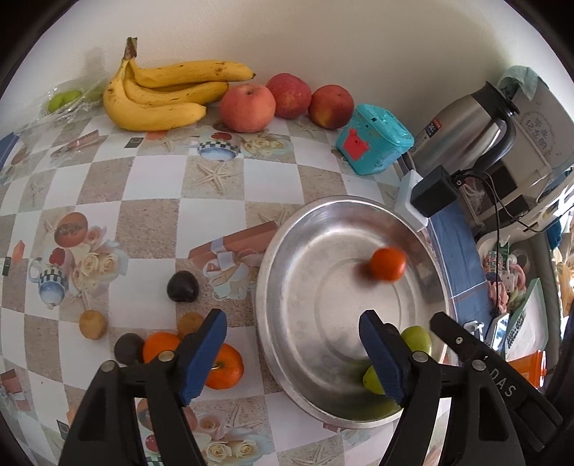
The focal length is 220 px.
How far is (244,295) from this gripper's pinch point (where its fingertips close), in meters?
0.068

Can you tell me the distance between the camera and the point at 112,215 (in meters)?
0.164

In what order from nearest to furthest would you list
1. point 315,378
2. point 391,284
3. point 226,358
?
point 226,358, point 315,378, point 391,284

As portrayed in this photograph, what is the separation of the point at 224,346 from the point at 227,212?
0.124 metres

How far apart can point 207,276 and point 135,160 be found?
0.543 feet

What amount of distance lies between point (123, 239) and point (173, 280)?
0.074m

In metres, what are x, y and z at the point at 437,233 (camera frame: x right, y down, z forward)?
(0.254, -0.032, 0.321)

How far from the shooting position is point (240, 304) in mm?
181

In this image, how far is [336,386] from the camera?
177 mm

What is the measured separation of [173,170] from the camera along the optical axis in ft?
0.664

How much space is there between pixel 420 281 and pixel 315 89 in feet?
1.222

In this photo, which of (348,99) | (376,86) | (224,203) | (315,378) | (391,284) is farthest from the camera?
(376,86)

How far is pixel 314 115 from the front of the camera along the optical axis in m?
0.304

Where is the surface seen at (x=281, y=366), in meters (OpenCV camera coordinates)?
(-0.006, 0.081, 0.142)

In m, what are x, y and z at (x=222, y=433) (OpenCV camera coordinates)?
(-0.057, 0.150, 0.131)

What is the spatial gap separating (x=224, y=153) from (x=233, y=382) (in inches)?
9.16

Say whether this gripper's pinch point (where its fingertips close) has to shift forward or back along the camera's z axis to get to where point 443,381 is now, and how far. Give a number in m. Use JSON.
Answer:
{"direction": "back", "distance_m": 0.072}

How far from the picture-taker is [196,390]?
66 mm

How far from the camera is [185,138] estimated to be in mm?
225

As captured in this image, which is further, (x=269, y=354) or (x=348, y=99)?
(x=348, y=99)

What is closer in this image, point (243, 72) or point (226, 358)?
point (226, 358)

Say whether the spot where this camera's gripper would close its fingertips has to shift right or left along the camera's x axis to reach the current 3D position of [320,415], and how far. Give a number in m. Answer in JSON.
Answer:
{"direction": "right", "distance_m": 0.023}

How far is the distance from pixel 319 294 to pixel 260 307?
0.242 ft

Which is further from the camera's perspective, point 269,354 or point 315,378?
point 315,378

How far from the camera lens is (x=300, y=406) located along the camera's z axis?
133mm

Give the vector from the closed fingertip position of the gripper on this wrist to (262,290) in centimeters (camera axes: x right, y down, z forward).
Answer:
(-2.1, -0.7, 2.8)

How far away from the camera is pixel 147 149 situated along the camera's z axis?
0.659 ft
